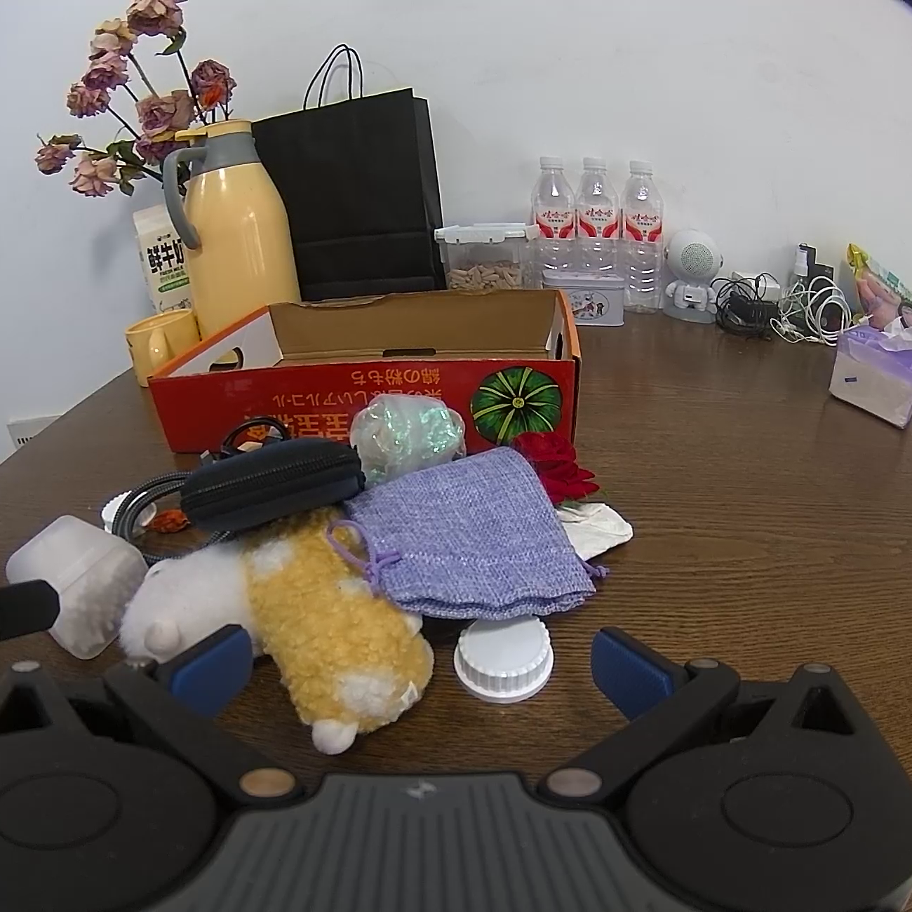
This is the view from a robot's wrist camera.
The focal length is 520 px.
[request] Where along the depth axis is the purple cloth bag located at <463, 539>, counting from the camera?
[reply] Somewhere near 0.213 m.
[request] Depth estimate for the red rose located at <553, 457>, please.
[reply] It's about 0.289 m away.
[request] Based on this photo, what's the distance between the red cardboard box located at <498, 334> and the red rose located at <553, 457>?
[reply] They're about 0.284 m apart.
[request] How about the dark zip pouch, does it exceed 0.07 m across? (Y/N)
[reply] N
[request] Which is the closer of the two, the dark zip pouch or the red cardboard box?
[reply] Closer: the dark zip pouch
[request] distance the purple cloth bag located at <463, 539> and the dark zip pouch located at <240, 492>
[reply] Approximately 0.090 m.
